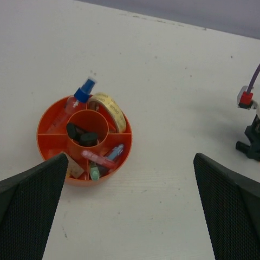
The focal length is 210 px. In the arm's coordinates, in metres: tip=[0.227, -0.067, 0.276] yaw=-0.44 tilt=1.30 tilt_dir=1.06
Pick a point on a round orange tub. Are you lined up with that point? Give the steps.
Round orange tub: pixel (45, 116)
Going straight down, the gripper lands at: (95, 207)
Offset right in the picture ≈ -0.097 m
Offset up in the picture ≈ 0.124 m
Picture right, in the arm's axes = (cos(yaw), sin(yaw)) = (cos(-0.44), sin(-0.44)) = (0.905, -0.426)
Picture up, in the arm's axes = (-sin(yaw), cos(yaw)) = (0.426, 0.905)
Move = offset right · picture right + offset up · picture up = -0.097 · (0.905, -0.426) + 0.124 · (0.426, 0.905) = (-0.035, 0.154) m
Goal = tip + move = (0.227, -0.067) + (-0.035, 0.154) = (0.192, 0.087) m
Distance to move = √((-0.035)² + 0.154²) = 0.158 m
Lined up (within 0.02 m)? 0.158 ≥ 0.02, so no
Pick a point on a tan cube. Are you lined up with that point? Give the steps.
Tan cube: pixel (75, 169)
Going straight down, the gripper lands at: (95, 207)
Offset right in the picture ≈ -0.042 m
Offset up in the picture ≈ 0.056 m
Picture right, in the arm's axes = (cos(yaw), sin(yaw)) = (cos(-0.44), sin(-0.44)) = (0.905, -0.426)
Picture up, in the arm's axes = (-sin(yaw), cos(yaw)) = (0.426, 0.905)
Move = offset right · picture right + offset up · picture up = -0.042 · (0.905, -0.426) + 0.056 · (0.426, 0.905) = (-0.014, 0.069) m
Goal = tip + move = (0.227, -0.067) + (-0.014, 0.069) = (0.213, 0.002) m
Distance to move = √((-0.014)² + 0.069²) = 0.070 m
Lined up (within 0.02 m)? 0.070 ≥ 0.02, so no
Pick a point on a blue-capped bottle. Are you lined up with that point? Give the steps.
Blue-capped bottle: pixel (83, 93)
Going straight down, the gripper lands at: (95, 207)
Offset right in the picture ≈ -0.043 m
Offset up in the picture ≈ 0.157 m
Picture right, in the arm's axes = (cos(yaw), sin(yaw)) = (cos(-0.44), sin(-0.44)) = (0.905, -0.426)
Picture up, in the arm's axes = (-sin(yaw), cos(yaw)) = (0.426, 0.905)
Move = offset right · picture right + offset up · picture up = -0.043 · (0.905, -0.426) + 0.157 · (0.426, 0.905) = (0.028, 0.160) m
Goal = tip + move = (0.227, -0.067) + (0.028, 0.160) = (0.255, 0.093) m
Distance to move = √(0.028² + 0.160²) = 0.162 m
Lined up (within 0.02 m)? 0.162 ≥ 0.02, so no
